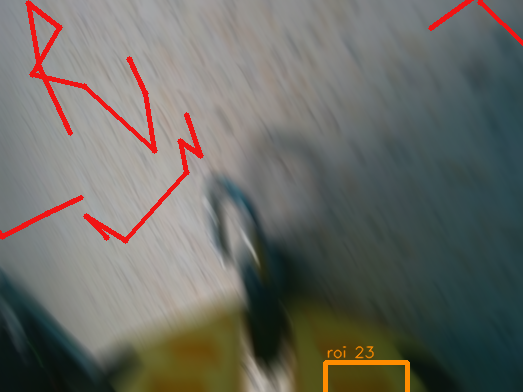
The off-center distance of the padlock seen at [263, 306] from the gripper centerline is 0.1 cm left.
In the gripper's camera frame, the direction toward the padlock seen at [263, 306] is up.
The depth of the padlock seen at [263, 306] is 8.3 cm.
